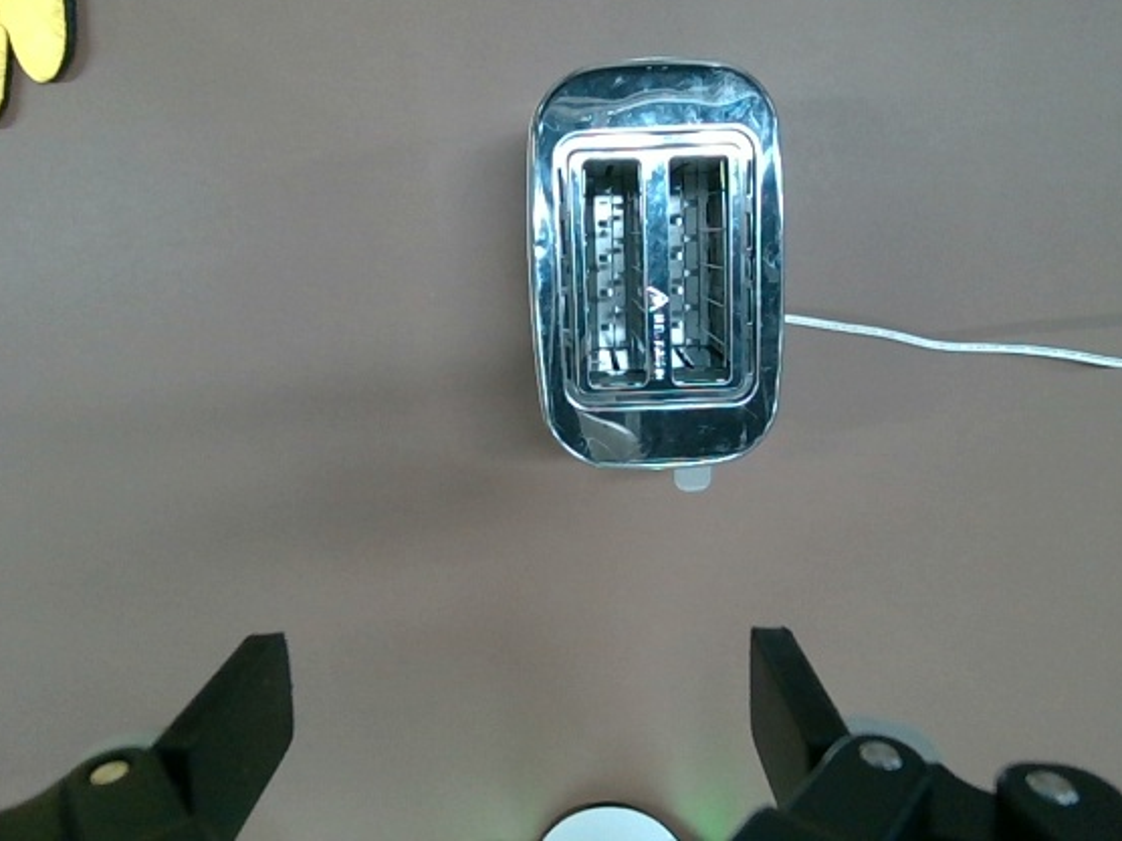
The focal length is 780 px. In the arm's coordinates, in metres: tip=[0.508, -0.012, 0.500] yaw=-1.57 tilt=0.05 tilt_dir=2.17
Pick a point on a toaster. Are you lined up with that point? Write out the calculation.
Toaster: pixel (656, 269)
Where the gripper would land: (572, 379)
Error right in the picture ≈ 0.053 m
Error up in the picture ≈ 0.067 m
Picture right, in the arm's axes = (cos(yaw), sin(yaw)) = (cos(-1.57), sin(-1.57)) = (0.001, -1.000)
Picture up, in the arm's axes = (-sin(yaw), cos(yaw)) = (1.000, 0.001)
Move = error right * picture right + error up * picture up = 0.053 * (0.001, -1.000) + 0.067 * (1.000, 0.001) = (0.067, -0.053) m
New position = tip + move = (0.508, -0.012) + (0.067, -0.053) = (0.575, -0.065) m
Distance to move = sqrt(0.067^2 + (-0.053)^2) = 0.085 m
Lined up (within 0.02 m)? 0.085 >= 0.02, so no
